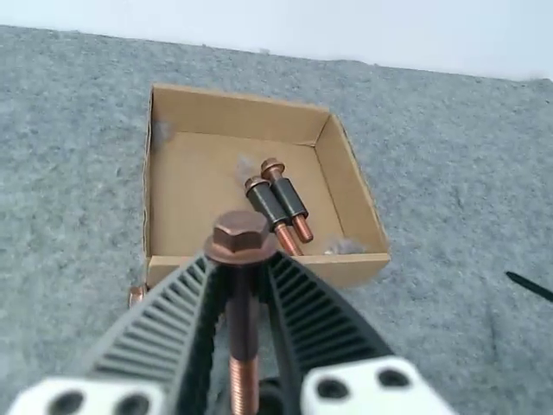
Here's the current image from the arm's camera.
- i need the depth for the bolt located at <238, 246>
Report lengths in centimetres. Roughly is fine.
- Its depth is about 11 cm.
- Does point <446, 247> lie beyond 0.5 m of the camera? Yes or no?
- no
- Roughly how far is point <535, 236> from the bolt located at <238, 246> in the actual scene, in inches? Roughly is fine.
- About 14 in apart.
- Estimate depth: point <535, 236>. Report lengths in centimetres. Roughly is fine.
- I'd say 37 cm.
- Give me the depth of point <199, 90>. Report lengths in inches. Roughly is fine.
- Approximately 12 in.
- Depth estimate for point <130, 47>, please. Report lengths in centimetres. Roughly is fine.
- Approximately 40 cm.
